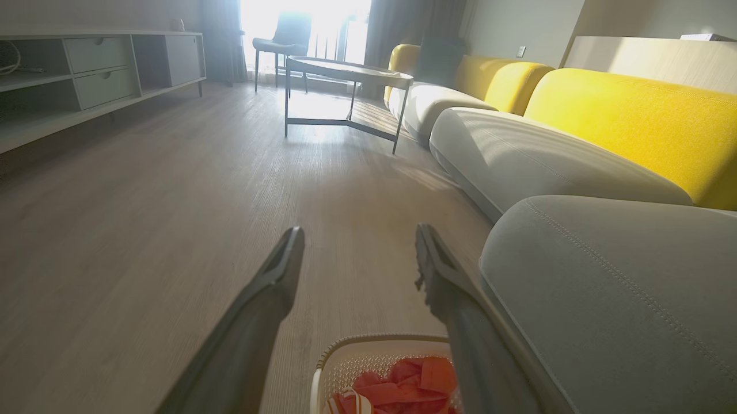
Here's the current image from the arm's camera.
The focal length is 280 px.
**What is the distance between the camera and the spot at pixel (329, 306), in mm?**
708 millimeters

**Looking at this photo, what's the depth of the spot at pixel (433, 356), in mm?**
501 millimeters

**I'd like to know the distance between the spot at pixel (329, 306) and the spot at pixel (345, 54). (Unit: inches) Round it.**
140 inches

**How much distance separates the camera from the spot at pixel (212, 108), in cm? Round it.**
211 centimeters

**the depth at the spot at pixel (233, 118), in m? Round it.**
1.98 meters

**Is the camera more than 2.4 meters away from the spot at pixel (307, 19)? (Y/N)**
Y

